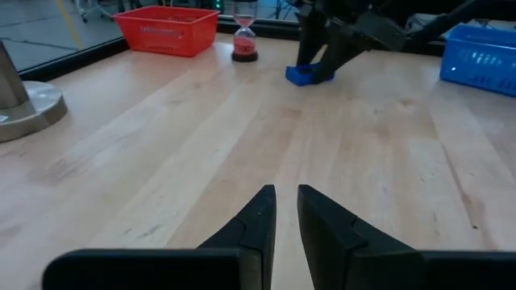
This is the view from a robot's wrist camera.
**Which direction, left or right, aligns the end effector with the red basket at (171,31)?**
left

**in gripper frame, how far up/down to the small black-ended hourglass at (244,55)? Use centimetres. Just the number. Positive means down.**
-5.3

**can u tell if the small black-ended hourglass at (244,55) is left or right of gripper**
left

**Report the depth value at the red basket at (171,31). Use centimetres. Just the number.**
42.0

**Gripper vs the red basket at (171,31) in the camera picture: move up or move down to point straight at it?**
up

